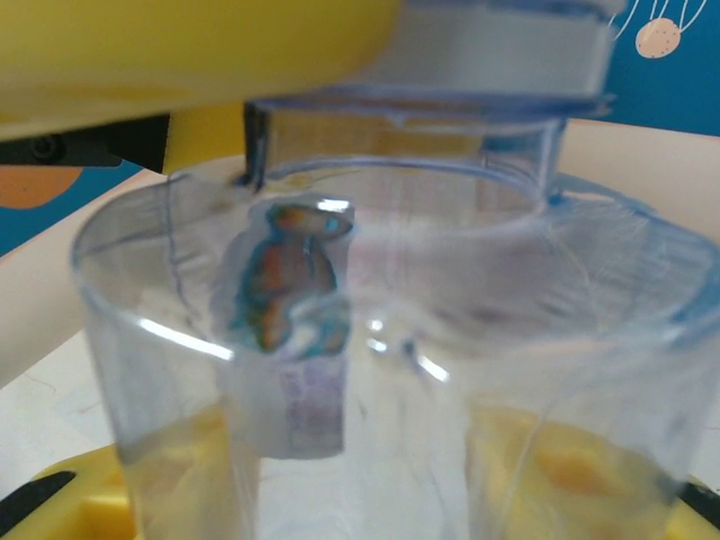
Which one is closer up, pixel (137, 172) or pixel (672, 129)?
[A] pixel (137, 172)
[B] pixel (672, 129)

B

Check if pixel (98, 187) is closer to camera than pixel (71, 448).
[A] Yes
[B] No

B

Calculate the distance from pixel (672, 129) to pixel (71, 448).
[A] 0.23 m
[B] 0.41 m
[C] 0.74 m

C

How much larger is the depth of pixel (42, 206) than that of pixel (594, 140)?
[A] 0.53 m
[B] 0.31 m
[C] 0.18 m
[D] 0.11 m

D

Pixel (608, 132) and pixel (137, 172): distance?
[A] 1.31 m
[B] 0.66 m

B

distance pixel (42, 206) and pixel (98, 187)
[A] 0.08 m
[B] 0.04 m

A

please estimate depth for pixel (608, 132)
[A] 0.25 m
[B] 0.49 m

B

